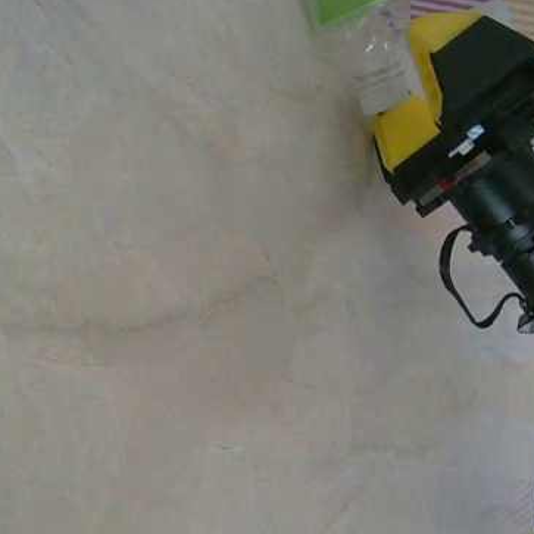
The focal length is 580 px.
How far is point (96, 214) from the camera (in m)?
0.258
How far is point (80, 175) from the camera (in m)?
0.252
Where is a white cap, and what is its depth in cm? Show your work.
Pixel: (384, 93)
Opposite edges: (359, 100), (407, 85)
Apparent size = sqrt((407 - 359)**2 + (100 - 85)**2) = 50 px
True size ~ 3.4 cm
Distance from the camera = focal length * true size / apparent size = 580 * 3.4 / 50 = 39.4 cm
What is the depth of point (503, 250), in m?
0.362
